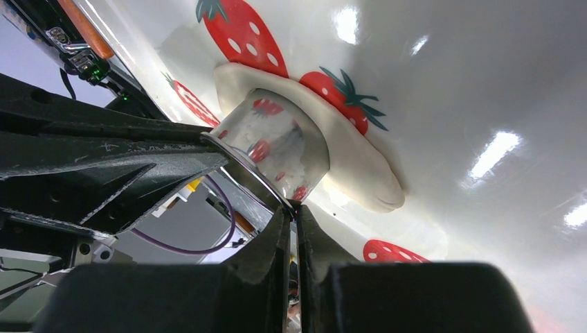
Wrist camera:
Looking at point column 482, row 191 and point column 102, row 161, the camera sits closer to point column 482, row 191.
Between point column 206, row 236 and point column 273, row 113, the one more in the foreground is point column 273, row 113.
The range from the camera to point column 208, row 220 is 2.23 m.
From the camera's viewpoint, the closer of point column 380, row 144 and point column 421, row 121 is point column 421, row 121.
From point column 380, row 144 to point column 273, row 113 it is 0.05 m.
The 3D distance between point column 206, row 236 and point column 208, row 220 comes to 0.12 m.
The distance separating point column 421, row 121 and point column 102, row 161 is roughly 0.13 m.
